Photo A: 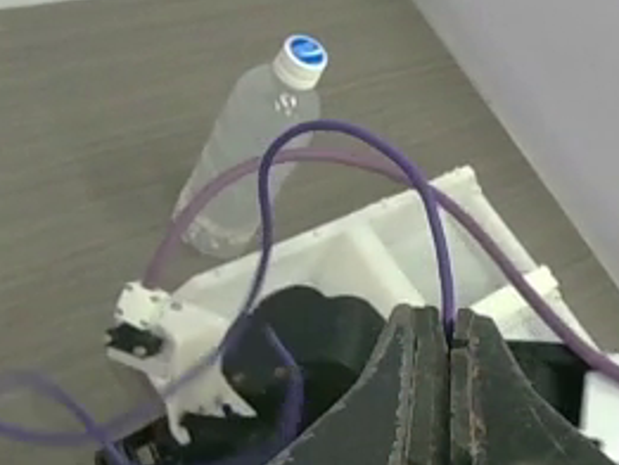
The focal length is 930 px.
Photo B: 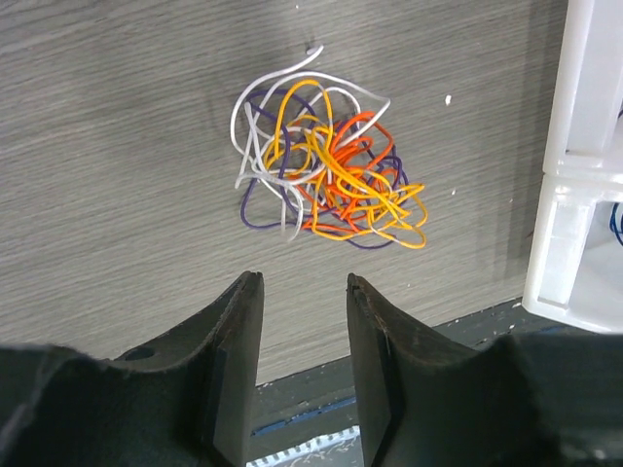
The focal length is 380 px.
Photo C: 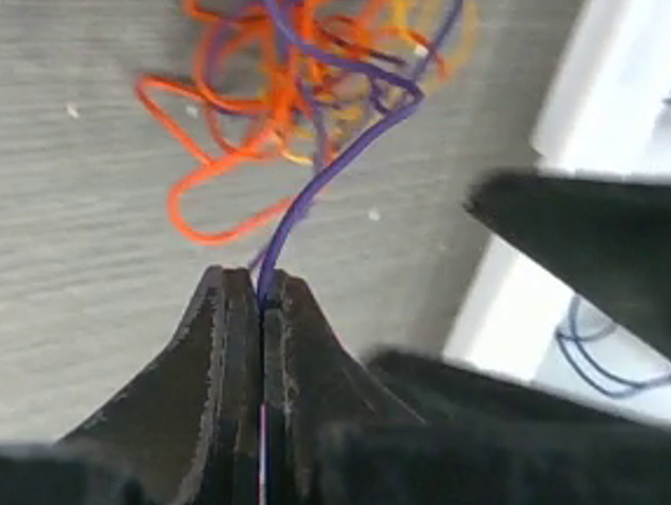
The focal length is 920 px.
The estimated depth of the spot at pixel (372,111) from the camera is 273mm.
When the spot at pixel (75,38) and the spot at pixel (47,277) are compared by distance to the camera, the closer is the spot at pixel (75,38).
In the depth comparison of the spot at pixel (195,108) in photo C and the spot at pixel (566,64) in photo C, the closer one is the spot at pixel (195,108) in photo C.
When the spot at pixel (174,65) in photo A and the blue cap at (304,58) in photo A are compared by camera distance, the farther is the spot at pixel (174,65) in photo A.
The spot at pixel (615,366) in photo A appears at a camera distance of 397mm.
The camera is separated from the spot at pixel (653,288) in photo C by 217mm.
